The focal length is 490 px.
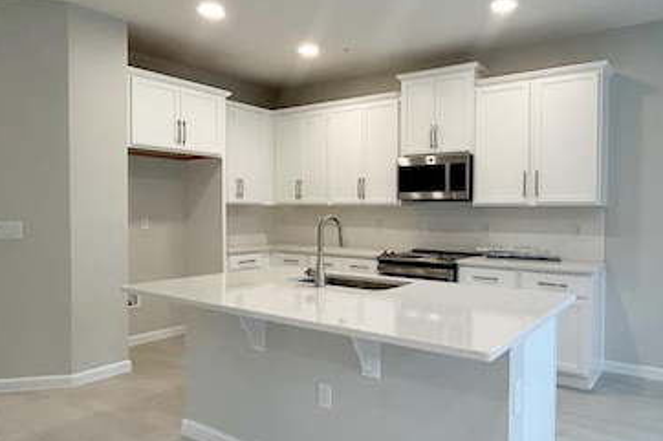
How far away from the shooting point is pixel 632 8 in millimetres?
3337

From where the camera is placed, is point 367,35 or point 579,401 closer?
point 579,401

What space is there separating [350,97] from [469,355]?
446 centimetres

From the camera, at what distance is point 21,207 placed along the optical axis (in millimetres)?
3971

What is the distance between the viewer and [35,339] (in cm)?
401

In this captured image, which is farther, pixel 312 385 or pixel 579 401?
pixel 579 401

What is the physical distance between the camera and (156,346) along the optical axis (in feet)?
16.7

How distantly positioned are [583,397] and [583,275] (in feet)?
2.89

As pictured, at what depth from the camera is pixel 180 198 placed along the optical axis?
5.58 meters

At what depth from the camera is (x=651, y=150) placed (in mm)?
3586

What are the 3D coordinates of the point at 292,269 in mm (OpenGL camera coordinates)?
(-237, -339, -3429)

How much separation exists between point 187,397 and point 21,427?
3.61ft

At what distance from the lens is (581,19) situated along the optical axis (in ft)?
11.8

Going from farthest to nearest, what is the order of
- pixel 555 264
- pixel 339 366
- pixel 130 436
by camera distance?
1. pixel 555 264
2. pixel 130 436
3. pixel 339 366

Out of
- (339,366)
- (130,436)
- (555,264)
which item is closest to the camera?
(339,366)

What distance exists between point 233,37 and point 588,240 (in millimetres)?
3545

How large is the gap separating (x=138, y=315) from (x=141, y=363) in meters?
0.77

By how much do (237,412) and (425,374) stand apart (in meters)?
1.27

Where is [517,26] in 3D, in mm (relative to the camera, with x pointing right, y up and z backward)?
(1532, 1580, -3820)

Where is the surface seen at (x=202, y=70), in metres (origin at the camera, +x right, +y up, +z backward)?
(-1.35, 1.64, -5.64)

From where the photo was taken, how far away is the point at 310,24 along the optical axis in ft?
13.3

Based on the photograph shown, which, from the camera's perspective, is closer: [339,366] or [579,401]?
[339,366]

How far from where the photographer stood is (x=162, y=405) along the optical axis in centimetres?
357
